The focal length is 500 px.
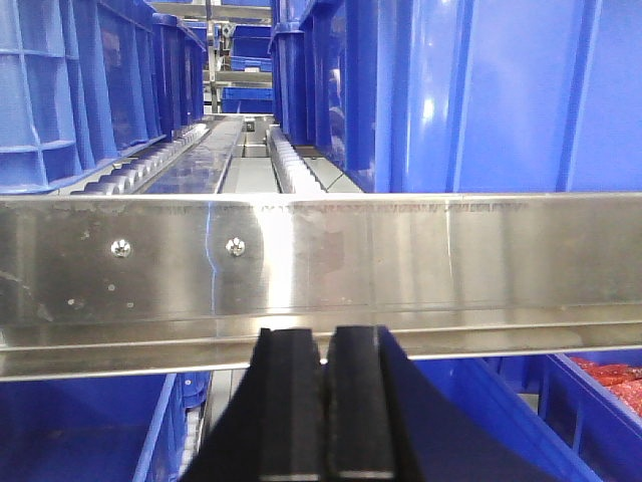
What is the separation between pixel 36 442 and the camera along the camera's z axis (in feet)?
2.868

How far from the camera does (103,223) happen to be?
245 millimetres

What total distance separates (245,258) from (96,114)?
217 mm

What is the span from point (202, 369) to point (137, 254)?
0.227ft

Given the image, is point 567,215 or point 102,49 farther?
point 102,49

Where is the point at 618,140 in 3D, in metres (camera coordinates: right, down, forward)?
(0.179, -0.050, 0.301)

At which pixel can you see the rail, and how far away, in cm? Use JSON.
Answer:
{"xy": [401, 261], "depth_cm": 27.0}

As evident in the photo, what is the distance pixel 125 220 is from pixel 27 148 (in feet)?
0.297

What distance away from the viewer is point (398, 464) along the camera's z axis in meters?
0.071

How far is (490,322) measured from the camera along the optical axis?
0.929 feet

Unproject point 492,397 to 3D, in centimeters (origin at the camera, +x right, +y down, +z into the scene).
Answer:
(29.3, 29.5, 85.1)

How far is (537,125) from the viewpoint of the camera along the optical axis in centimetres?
28.3

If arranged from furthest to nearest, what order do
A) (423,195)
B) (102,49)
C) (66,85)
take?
1. (102,49)
2. (66,85)
3. (423,195)

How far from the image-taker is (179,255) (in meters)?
0.253

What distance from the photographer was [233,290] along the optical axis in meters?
0.258

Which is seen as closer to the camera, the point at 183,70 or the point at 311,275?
the point at 311,275

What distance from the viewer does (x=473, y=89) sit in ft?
0.894

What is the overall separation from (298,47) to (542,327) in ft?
1.764
